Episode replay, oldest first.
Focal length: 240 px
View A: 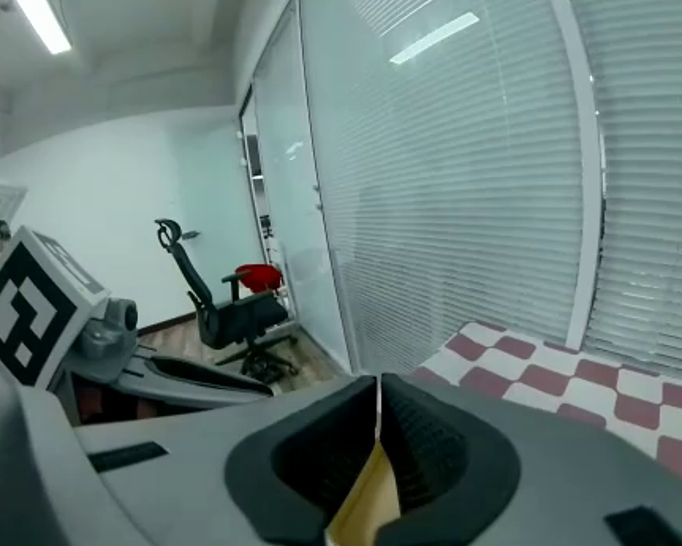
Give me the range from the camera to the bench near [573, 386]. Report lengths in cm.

27.6 cm.

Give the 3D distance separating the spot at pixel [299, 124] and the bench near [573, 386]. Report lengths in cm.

143.8 cm.

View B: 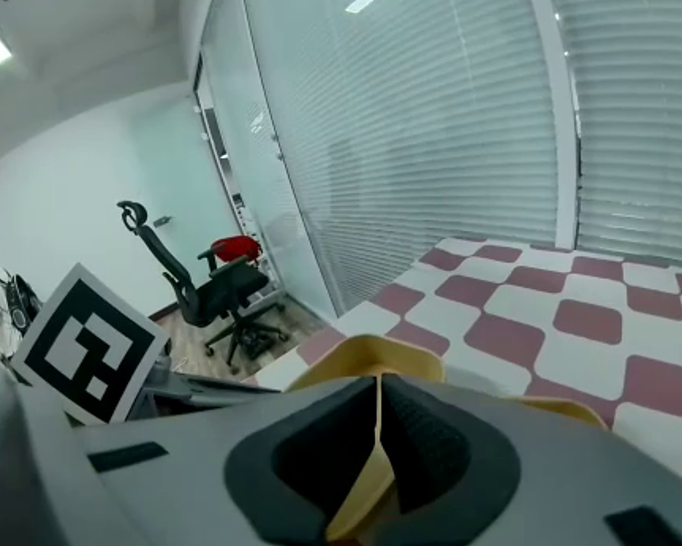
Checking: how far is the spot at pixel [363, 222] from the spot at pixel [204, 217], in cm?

235.9 cm.

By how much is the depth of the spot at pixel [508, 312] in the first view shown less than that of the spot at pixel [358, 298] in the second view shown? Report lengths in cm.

62.0 cm.

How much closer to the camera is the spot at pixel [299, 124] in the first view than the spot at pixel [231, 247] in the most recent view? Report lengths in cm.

74.3 cm.

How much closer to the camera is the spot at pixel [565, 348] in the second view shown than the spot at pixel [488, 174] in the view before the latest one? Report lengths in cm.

26.8 cm.

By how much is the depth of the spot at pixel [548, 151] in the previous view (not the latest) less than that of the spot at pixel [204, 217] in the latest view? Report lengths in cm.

218.1 cm.

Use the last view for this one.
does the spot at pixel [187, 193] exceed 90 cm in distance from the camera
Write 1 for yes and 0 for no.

1

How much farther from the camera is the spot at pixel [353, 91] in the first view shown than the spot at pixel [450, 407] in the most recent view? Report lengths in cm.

65.6 cm.

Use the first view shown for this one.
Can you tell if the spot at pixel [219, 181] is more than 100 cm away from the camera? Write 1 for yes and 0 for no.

1

